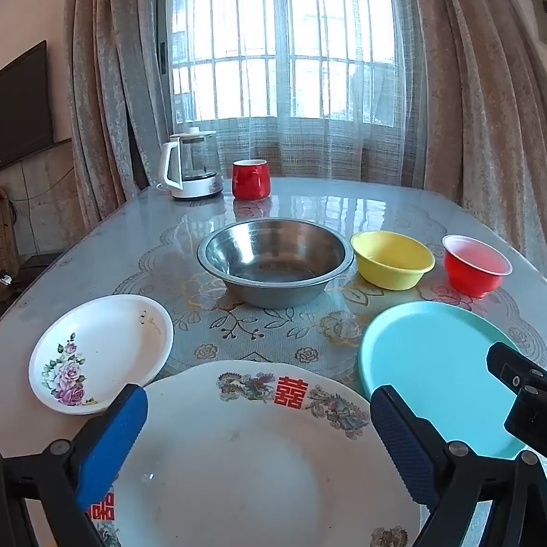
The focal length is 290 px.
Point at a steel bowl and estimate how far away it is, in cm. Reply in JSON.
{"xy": [274, 262], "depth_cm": 38.6}
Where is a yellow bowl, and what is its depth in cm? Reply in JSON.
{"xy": [399, 254], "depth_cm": 37.8}
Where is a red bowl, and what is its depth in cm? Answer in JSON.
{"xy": [467, 252], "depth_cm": 35.7}
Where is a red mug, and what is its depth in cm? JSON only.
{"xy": [251, 180], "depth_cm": 59.4}
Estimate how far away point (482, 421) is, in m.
0.177
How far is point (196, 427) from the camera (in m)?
0.183
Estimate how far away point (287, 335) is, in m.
0.281
